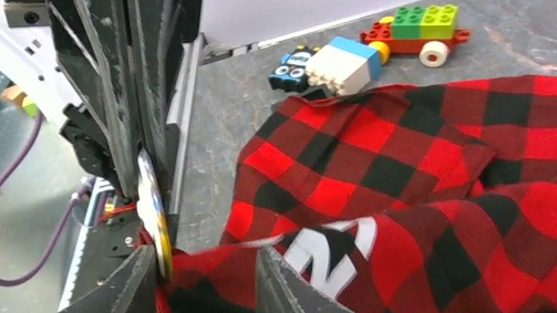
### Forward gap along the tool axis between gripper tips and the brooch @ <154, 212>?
Close to 0.7 centimetres.

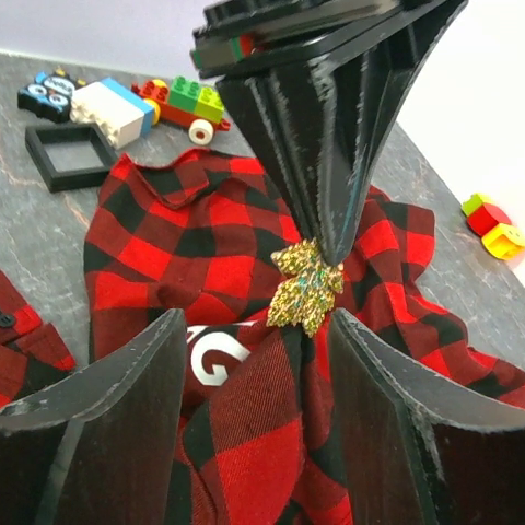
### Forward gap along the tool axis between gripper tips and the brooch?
Close to 2.8 centimetres.

